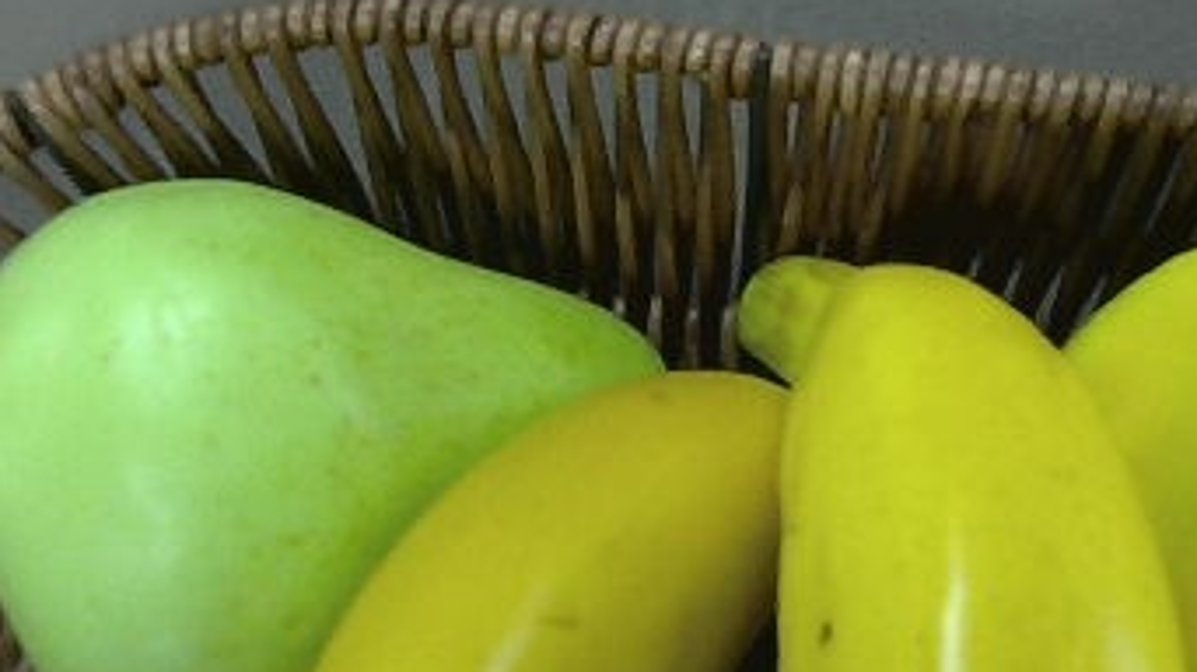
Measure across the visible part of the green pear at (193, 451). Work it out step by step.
Real span ≈ 6.3 cm
Opposite edges: (16, 629), (402, 243)
Span in pixels = sqrt((402 - 16)^2 + (629 - 243)^2) = 546 px
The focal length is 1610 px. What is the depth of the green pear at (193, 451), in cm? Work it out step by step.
Depth = focal length * real span / span in pixels = 1610 * 6.3 / 546 = 18.6 cm
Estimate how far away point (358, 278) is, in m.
0.191
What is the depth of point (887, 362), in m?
0.162
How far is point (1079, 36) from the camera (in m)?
0.250
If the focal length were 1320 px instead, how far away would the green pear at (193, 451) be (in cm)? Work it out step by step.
Depth = focal length * real span / span in pixels = 1320 * 6.3 / 546 = 15.2 cm
